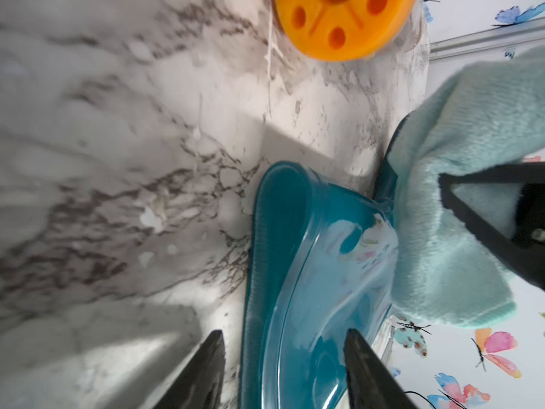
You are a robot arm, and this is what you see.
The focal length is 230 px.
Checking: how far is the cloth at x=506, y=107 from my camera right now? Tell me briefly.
The depth is 11.8 cm.
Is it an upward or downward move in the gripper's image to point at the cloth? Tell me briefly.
Head up to aim at the cloth.
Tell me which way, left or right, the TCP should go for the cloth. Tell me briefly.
Right, no doubt.
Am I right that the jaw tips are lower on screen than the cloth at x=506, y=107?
Yes.
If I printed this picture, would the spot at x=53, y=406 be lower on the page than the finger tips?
Yes.
